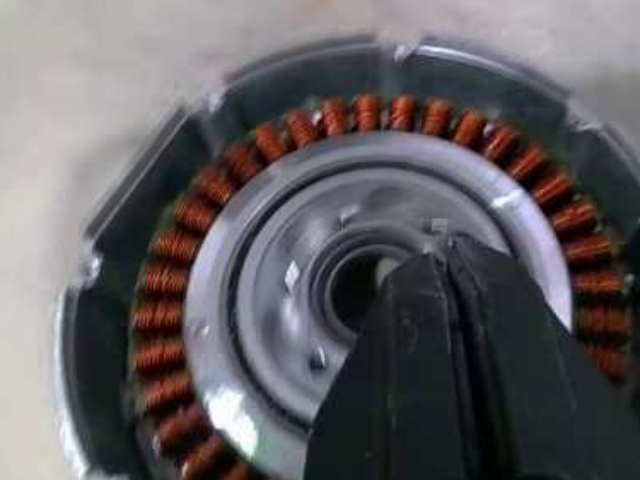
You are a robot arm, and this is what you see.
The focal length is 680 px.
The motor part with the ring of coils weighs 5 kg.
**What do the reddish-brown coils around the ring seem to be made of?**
Copper wire

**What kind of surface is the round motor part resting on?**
A plain, pale beige surface

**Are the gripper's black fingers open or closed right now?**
The gripper looks closed, or very nearly so.

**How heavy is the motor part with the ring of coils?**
5 kg

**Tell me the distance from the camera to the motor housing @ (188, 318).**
The motor housing @ (188, 318) sits 4.1 inches from the camera.

